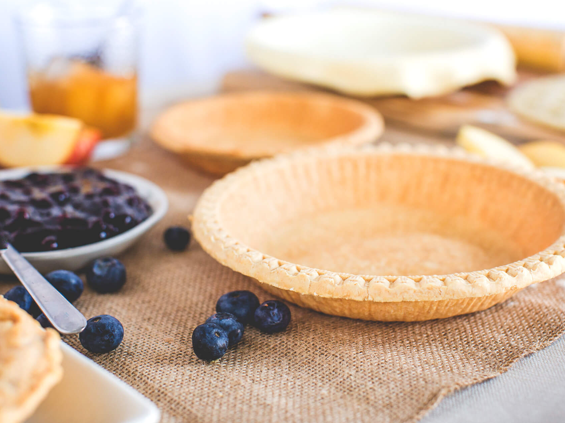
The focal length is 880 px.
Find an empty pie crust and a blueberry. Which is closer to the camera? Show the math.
Empty pie crust: pixel (393, 229), depth ~ 45.3 cm
Blueberry: pixel (101, 334), depth ~ 36.3 cm
Comparison: 36.3 < 45.3
Answer: blueberry
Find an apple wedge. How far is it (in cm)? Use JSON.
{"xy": [27, 137], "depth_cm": 55.3}
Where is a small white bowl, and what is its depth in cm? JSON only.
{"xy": [44, 257], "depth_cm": 40.7}
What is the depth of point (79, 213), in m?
0.431
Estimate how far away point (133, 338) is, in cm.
37.9
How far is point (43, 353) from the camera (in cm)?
30.0
